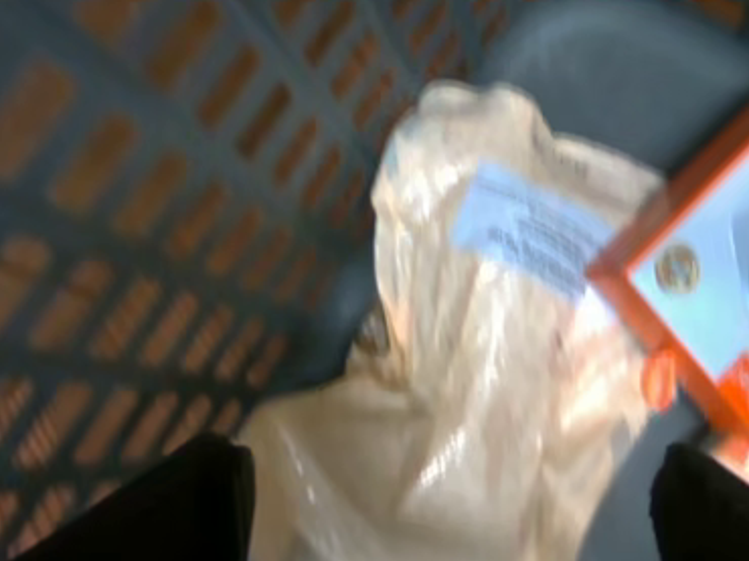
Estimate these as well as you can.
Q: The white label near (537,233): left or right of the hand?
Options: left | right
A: right
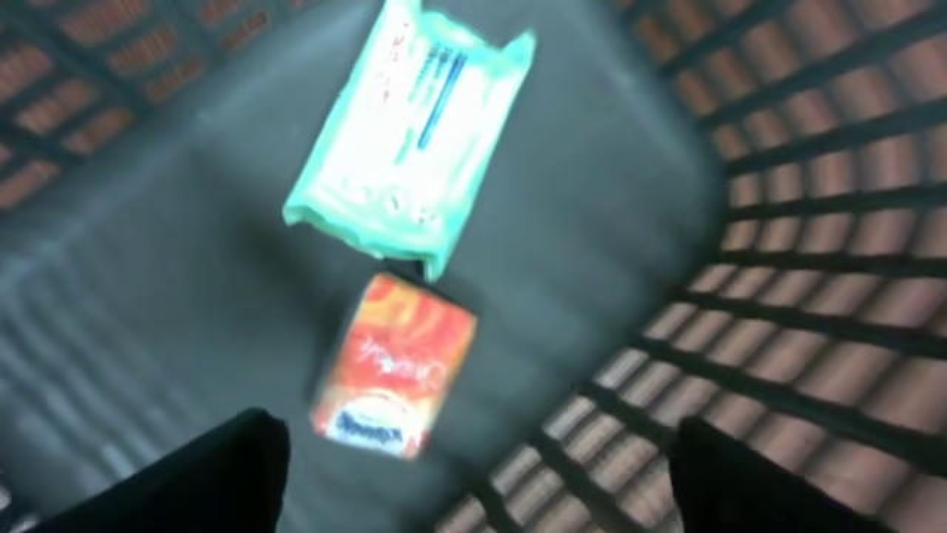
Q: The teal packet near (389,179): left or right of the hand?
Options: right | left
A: left
